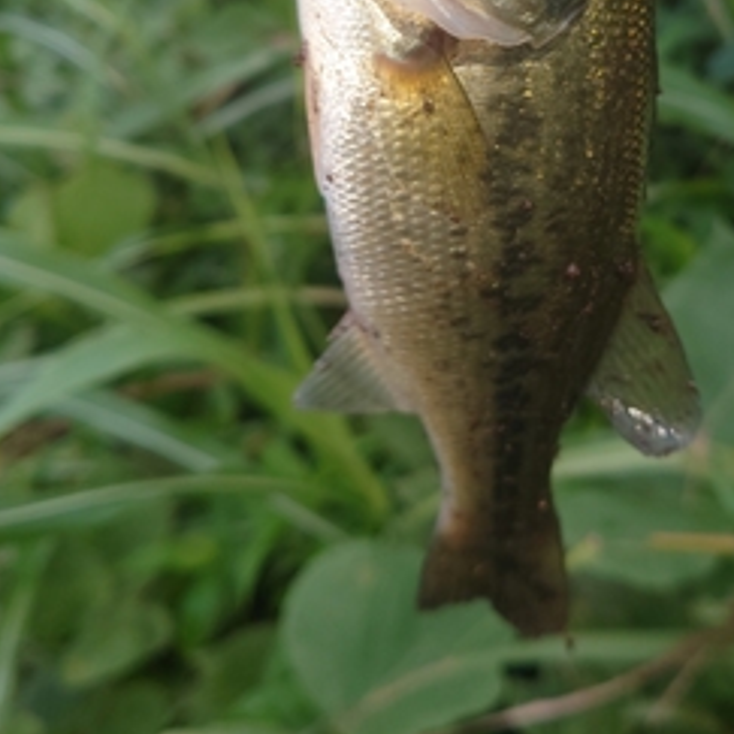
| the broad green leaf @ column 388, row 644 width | 7.5 centimeters. |
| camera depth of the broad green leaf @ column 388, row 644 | 52.1 centimeters. |
